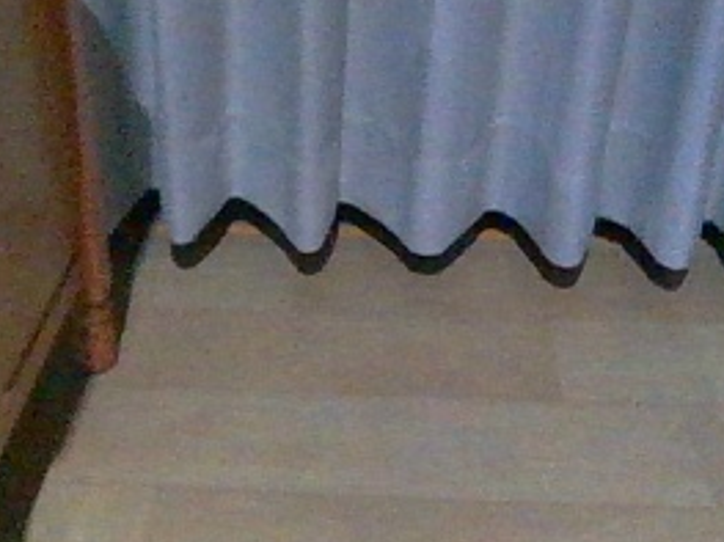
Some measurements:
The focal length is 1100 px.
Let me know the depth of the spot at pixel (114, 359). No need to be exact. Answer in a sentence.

It's roughly 1001mm from the lens.

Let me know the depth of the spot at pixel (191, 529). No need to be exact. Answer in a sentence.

It's roughly 834mm from the lens.

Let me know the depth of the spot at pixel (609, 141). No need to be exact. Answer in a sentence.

It's roughly 1101mm from the lens.

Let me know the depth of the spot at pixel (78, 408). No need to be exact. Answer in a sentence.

It's roughly 947mm from the lens.

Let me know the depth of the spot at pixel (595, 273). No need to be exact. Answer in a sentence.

It's roughly 1160mm from the lens.

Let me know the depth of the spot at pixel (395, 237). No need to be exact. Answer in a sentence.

It's roughly 1207mm from the lens.

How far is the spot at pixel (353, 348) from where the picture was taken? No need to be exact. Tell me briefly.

Roughly 1034mm from the viewpoint.

